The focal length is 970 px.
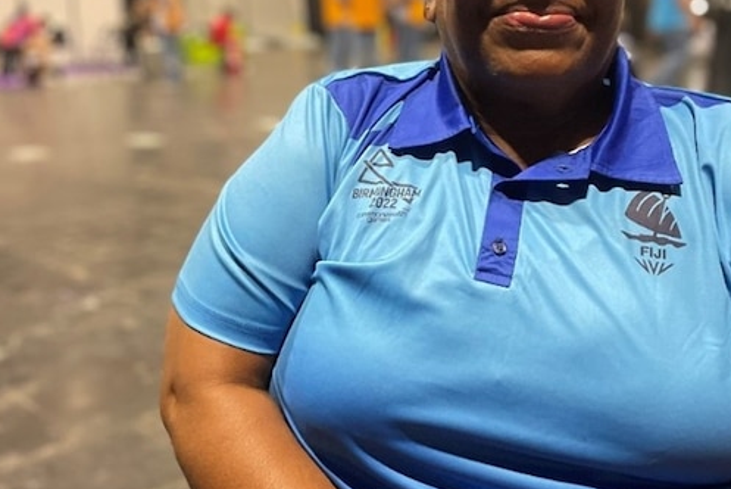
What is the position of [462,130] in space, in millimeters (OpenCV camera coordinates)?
(112, -132, 1112)

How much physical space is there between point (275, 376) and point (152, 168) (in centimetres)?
564

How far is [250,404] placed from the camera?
108cm

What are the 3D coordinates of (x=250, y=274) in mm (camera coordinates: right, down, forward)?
(-127, 33, 1087)

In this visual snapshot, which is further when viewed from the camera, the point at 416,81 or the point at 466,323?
the point at 416,81

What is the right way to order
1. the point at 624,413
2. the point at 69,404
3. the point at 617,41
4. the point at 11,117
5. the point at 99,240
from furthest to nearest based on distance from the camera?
1. the point at 11,117
2. the point at 99,240
3. the point at 69,404
4. the point at 617,41
5. the point at 624,413

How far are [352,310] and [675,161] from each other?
40 centimetres

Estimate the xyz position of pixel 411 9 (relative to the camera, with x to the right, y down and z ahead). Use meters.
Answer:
(0.53, -2.71, 11.07)

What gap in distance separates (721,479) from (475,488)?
26 cm

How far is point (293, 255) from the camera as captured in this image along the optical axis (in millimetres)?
1096

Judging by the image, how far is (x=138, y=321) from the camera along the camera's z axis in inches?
138

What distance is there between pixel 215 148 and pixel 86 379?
4434mm

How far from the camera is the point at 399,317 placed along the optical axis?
1018 millimetres

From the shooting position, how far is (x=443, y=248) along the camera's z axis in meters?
1.04

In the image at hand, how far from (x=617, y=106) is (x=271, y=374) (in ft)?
1.68

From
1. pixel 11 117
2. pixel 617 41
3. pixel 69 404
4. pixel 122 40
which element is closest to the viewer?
pixel 617 41

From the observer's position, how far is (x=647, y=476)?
0.99 m

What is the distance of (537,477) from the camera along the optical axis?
1.01m

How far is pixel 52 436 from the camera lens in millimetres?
2663

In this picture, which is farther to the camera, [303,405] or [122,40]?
[122,40]

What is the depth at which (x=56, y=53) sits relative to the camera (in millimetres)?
16480

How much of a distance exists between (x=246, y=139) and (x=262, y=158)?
6.62m
